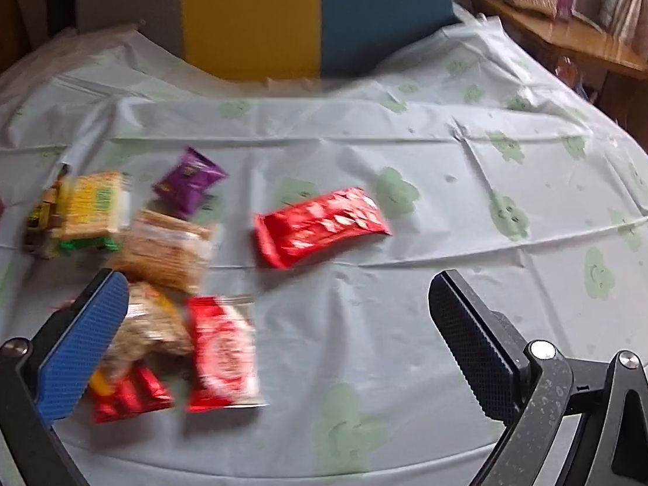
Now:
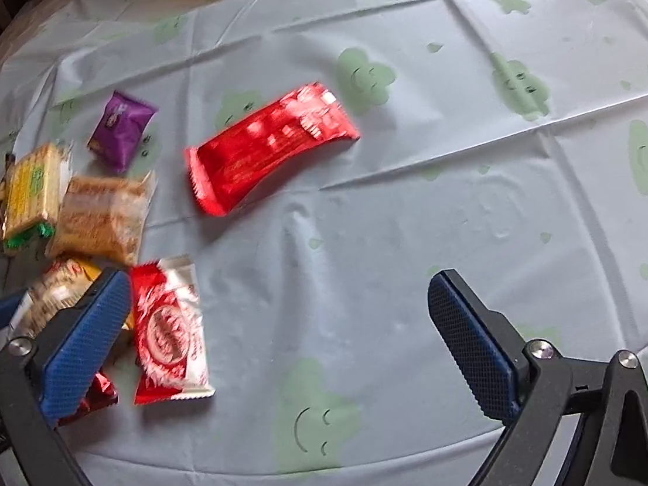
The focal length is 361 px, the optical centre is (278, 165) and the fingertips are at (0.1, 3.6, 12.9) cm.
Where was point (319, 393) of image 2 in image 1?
[352, 411]
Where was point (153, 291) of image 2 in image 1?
[214, 319]
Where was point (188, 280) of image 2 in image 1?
[245, 315]
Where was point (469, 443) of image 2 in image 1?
[471, 454]
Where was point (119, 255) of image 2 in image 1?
[181, 284]
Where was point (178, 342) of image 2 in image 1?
[237, 361]
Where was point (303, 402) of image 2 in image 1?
[339, 417]
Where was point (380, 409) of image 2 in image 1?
[401, 425]
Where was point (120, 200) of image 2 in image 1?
[191, 239]
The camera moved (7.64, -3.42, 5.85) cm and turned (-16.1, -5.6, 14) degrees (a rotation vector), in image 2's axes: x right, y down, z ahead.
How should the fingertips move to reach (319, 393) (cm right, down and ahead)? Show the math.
Same point in image 1: (352, 411)
Lens distortion: too large to triangulate
Depth: about 15.8 cm
Right of the camera: about 2.1 cm
Down from the camera: about 11.7 cm
Offset = (right, down, depth) - fingertips = (2.1, 11.7, 15.8) - (0.1, 3.6, 12.9) = (2.0, 8.1, 2.9) cm
If I closed now, would that point be between the fingertips? no
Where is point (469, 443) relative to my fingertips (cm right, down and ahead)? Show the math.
Same point in image 1: (471, 454)
Lens distortion: large, but it has little effect on this depth
Without the rotation = (471, 454) rotated by (16.1, 5.6, -14) degrees = (534, 277)
Disparity in y = 277 - 443 = -166 px
Pixels from centre = 277 - 165 = 112 px
Depth = (focal length * move down - pixels from centre * move ahead) / disparity = (361 * (-3.42) - 112 * 5.85) / (-166) = (-1234.62 - 655.2) / (-166) = -1889.82 / (-166) = 11.4 cm
Right of the camera: about 9.1 cm
Down from the camera: about 13.2 cm
Offset = (right, down, depth) - fingertips = (9.1, 13.2, 11.4) - (0.1, 3.6, 12.9) = (9.0, 9.6, -1.5) cm
If I closed now, would that point be between the fingertips? no
